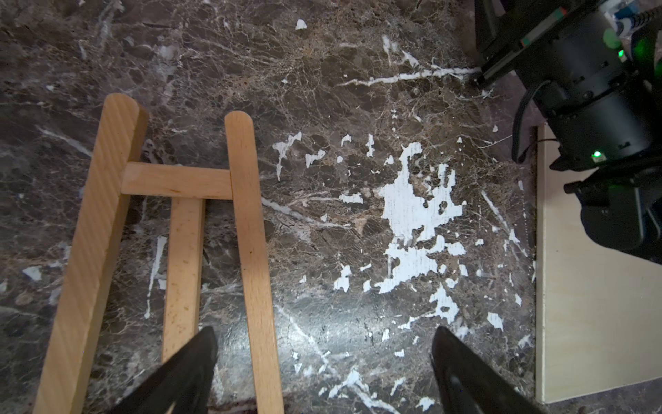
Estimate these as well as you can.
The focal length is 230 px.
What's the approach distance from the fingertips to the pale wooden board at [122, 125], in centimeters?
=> 8.3 centimeters
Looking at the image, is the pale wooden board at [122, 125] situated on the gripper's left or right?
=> left
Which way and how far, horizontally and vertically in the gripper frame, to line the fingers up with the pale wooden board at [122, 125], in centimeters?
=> 12.1 centimeters left and 6.6 centimeters up
